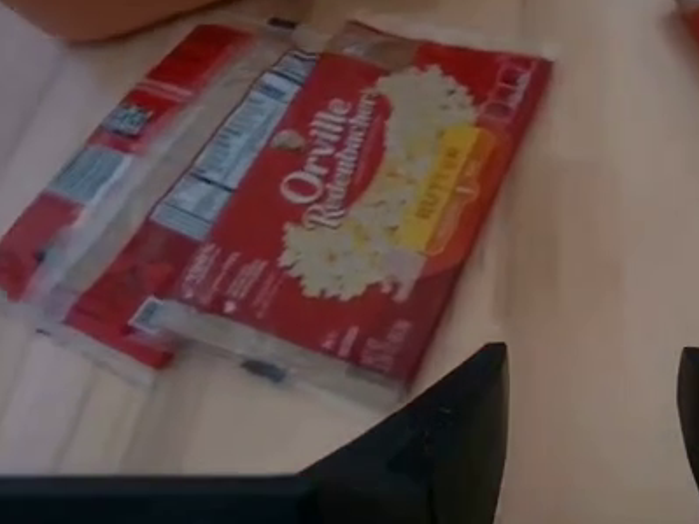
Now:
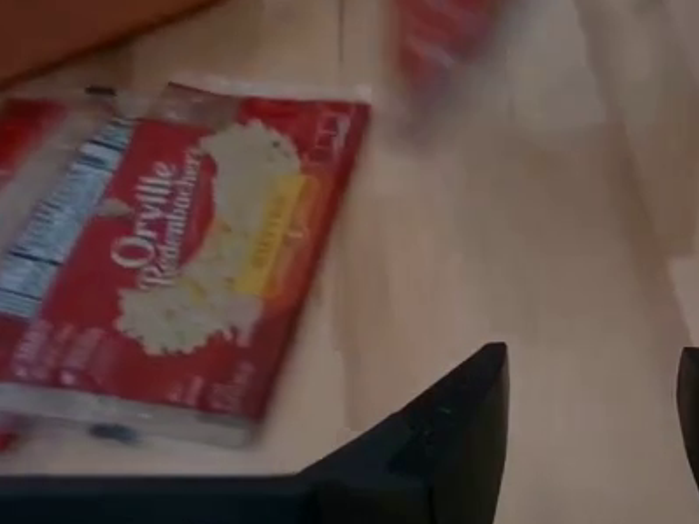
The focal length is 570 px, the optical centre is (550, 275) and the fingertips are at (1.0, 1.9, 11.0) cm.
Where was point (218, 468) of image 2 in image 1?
[358, 426]
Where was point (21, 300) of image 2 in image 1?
[194, 222]
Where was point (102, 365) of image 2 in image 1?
[262, 299]
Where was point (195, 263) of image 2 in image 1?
[360, 207]
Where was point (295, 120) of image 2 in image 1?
[474, 69]
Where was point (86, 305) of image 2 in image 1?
[252, 236]
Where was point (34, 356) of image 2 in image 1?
[201, 279]
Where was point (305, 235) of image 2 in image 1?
[474, 192]
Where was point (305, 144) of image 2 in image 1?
[482, 96]
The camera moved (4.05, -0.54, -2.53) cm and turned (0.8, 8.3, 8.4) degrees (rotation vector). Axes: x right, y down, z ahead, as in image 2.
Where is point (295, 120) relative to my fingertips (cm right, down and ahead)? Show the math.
Match in image 1: (474, 69)
Lens distortion: small
With the camera's turn undone = (474, 69) rotated by (-0.8, -8.3, -8.4) degrees = (359, 91)
Parallax in x = 359 − 295 = 64 px
Pixels from centre = 359 − 550 = -191 px
Depth = (focal length × move right − pixels from centre × move ahead) / parallax = (570 × 4.05 − (-191) × (-2.53)) / 64 = (2308.5 − 483.23) / 64 = 1825.27 / 64 = 28.5 cm
Right of the camera ≈ -12.9 cm
Down from the camera ≈ -7.9 cm
Offset = (right, down, depth) − fingertips = (-12.9, -7.9, 28.5) − (1.0, 1.9, 11.0) = (-13.9, -9.8, 17.5) cm
Would the fingertips close on that exact spot? no
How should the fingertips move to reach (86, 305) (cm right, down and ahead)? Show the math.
Match in image 1: (252, 236)
Lens distortion: too large to triangulate
Depth ≈ 23.5 cm
Right of the camera ≈ -19.4 cm
Down from the camera ≈ 1.3 cm
Offset = (right, down, depth) − fingertips = (-19.4, 1.3, 23.5) − (1.0, 1.9, 11.0) = (-20.4, -0.6, 12.5) cm
Would the fingertips close on that exact spot? no
